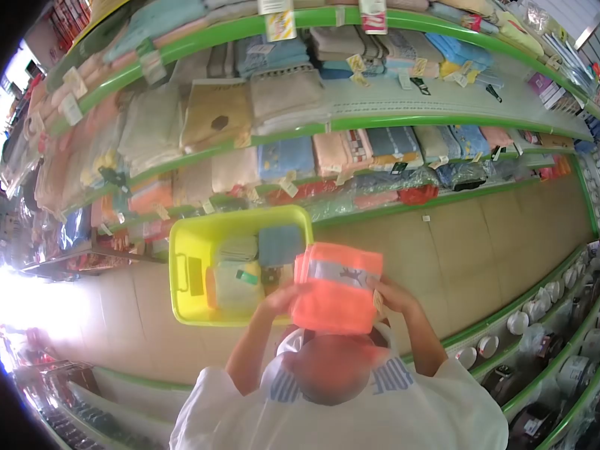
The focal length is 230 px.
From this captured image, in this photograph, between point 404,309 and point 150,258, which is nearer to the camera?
point 404,309

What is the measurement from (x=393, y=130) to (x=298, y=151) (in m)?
0.362

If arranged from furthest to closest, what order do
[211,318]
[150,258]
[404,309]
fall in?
[150,258] > [211,318] > [404,309]

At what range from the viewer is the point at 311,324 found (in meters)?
0.458

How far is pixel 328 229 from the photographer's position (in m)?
1.507

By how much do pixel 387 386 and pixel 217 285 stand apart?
751mm

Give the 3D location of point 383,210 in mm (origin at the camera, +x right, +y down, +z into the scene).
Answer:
(540, -93, 1426)

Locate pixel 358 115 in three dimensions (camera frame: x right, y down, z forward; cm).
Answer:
(15.1, -29.2, 54.6)

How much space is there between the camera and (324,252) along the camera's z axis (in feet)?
1.656

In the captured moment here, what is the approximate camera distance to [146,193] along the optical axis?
752mm

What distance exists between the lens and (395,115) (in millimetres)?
548

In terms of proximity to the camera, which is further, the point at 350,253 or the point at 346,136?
the point at 346,136

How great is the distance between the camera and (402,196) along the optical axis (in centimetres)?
129.6

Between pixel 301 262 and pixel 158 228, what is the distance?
99.0 centimetres

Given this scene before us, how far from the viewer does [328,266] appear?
0.492 meters

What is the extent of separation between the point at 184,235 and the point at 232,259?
0.218 meters

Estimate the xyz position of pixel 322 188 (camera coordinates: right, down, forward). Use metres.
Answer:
(0.100, -0.167, 1.043)

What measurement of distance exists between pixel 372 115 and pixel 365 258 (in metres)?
0.378

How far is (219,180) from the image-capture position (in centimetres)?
78.4

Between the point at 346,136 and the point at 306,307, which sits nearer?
the point at 306,307

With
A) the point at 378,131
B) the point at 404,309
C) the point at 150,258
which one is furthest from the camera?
the point at 150,258

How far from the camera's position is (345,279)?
47.3 centimetres

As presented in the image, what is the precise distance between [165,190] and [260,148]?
0.419 metres
